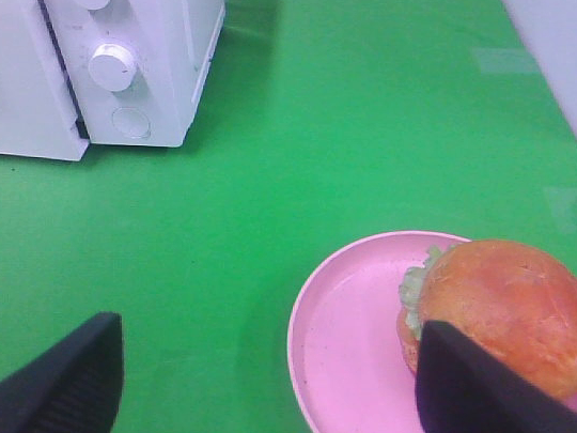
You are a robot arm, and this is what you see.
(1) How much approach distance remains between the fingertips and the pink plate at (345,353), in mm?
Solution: 217
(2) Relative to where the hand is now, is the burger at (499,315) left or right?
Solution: right
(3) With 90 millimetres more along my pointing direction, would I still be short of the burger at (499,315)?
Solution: yes
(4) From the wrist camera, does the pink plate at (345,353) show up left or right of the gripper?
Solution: right
